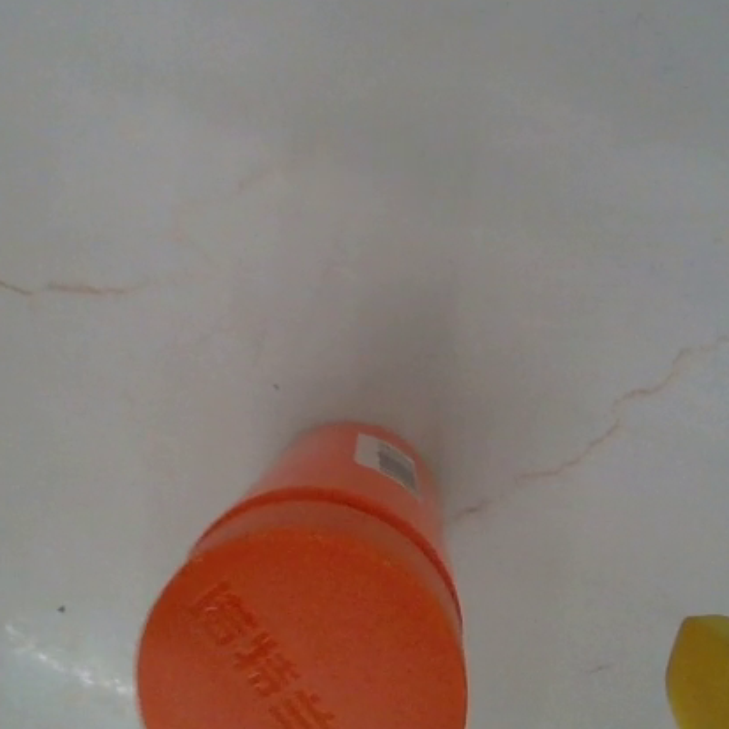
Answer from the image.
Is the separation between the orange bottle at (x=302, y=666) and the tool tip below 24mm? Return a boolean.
True
